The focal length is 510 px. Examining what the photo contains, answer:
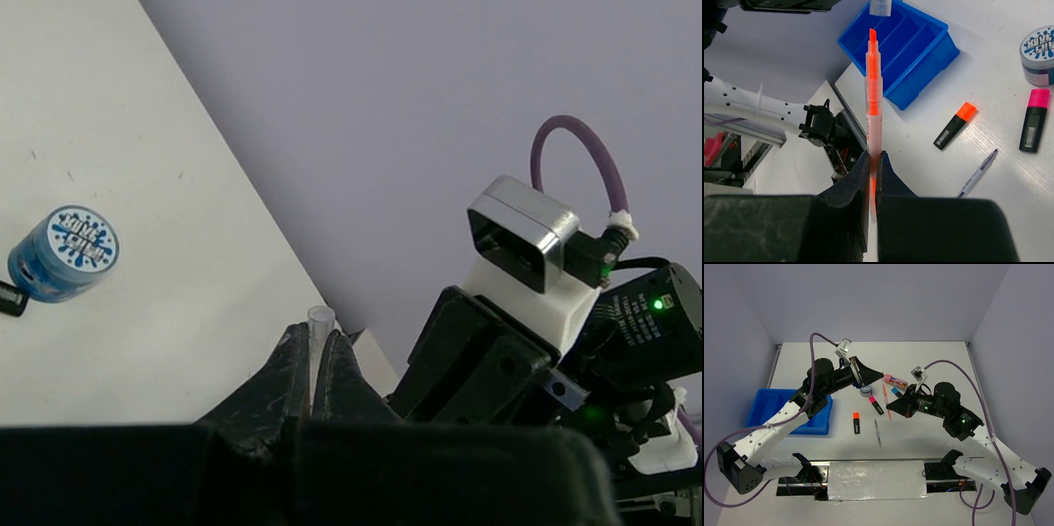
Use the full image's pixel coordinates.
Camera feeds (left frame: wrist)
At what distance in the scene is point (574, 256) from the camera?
0.214 meters

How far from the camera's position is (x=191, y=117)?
0.710 meters

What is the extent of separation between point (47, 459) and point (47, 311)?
0.481 m

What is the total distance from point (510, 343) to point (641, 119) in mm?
493

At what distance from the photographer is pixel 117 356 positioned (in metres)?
0.478

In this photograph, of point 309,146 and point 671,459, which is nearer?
point 671,459

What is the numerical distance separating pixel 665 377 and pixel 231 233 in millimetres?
533

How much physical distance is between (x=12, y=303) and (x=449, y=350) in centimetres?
36.9

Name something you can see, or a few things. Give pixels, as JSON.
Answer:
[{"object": "small clear cap", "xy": [318, 318]}]

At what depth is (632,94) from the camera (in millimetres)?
584

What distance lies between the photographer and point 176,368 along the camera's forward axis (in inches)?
20.74

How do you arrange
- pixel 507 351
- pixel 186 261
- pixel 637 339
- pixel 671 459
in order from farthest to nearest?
pixel 186 261, pixel 671 459, pixel 637 339, pixel 507 351

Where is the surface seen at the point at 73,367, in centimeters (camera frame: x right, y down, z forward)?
(-24.6, 9.3, 43.9)

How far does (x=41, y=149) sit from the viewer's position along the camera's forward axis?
0.502 meters

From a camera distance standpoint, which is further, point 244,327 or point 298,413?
point 244,327

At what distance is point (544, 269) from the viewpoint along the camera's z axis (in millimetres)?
216

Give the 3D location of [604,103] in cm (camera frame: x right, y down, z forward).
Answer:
(29.2, -18.5, 59.9)

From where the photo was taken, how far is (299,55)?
0.706 m
